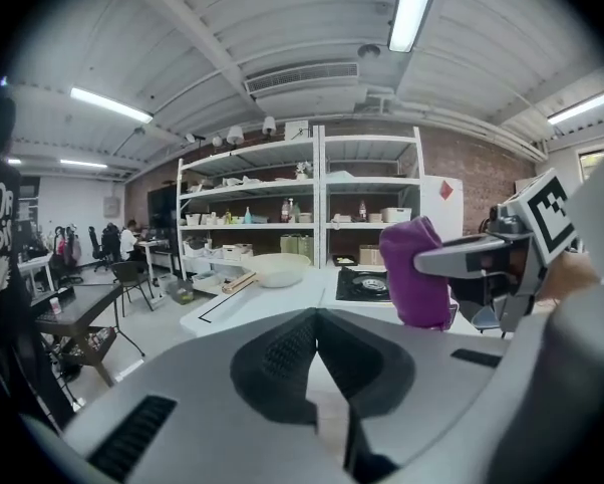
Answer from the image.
- In three-dimensional space, how far apart are the cloth @ (416, 274) and the spot at (186, 185)? Tell me briefly.
- The distance separating the cloth @ (416, 274) and the spot at (186, 185) is roughly 2.68m.
- In three-dimensional space, how far apart are the spot at (285, 286) and the spot at (308, 200)? Tell me briefly.
- The distance separating the spot at (285, 286) and the spot at (308, 200) is roughly 1.60m.
- In three-dimensional space, how far apart are the spot at (388, 175) and the spot at (350, 260)? Tell me briefly.
- The distance separating the spot at (388, 175) and the spot at (350, 260) is roughly 1.30m.
- In three-dimensional space, how far apart are the spot at (367, 134) and the spot at (387, 174)? Tell me briefly.
- The distance separating the spot at (367, 134) and the spot at (387, 174) is roughly 0.65m.
- Checking: how far is the cloth @ (416, 274) from my camera right now? Tell me briefly.
- From the viewpoint of this photo, the cloth @ (416, 274) is 0.16m away.
